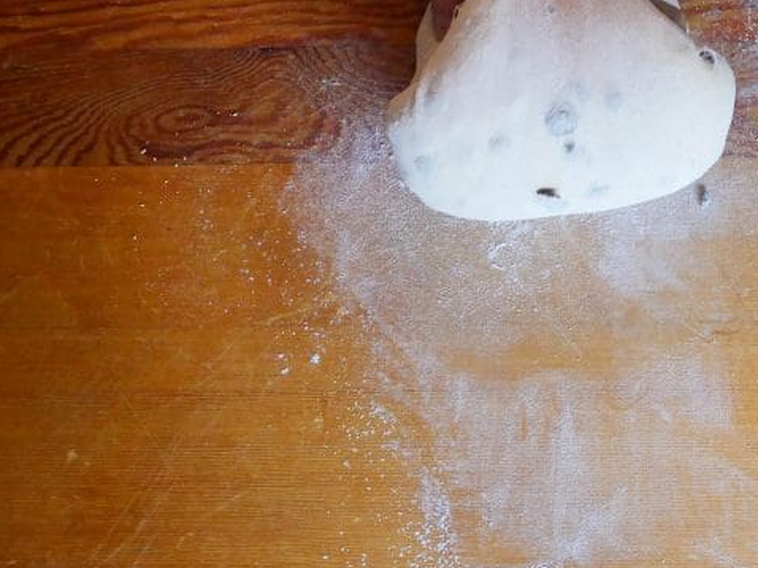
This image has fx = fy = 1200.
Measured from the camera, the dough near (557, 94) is 61.9 cm away.
